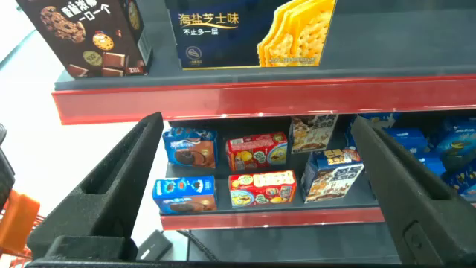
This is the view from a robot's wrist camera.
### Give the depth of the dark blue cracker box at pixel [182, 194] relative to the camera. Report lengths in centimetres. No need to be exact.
Approximately 51 cm

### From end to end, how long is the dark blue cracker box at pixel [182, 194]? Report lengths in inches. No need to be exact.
Approximately 5 in

